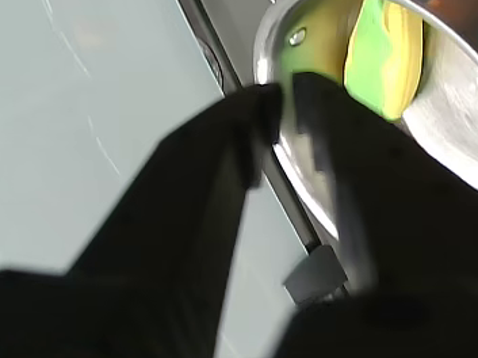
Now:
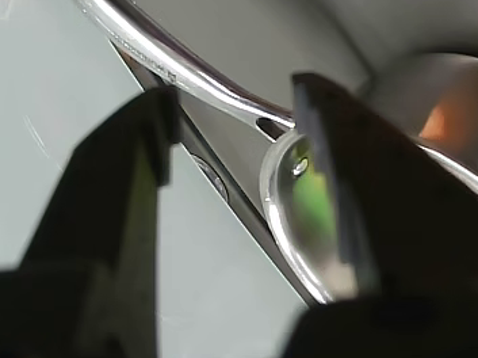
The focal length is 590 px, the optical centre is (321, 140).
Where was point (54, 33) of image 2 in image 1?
out of view
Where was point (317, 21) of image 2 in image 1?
out of view
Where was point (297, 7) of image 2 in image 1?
out of view
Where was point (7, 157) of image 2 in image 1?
[13, 6]
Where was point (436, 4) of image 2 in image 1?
out of view
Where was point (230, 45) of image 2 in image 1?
out of view
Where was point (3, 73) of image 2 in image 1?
out of view
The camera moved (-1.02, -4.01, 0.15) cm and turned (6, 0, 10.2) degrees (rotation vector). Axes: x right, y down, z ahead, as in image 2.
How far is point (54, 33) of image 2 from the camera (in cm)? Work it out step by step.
Match in image 1: out of view, so can't triangulate
Estimated depth ≈ 54.3 cm
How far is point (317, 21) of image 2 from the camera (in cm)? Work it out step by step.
Match in image 1: out of view, so can't triangulate
Estimated depth ≈ 39.3 cm
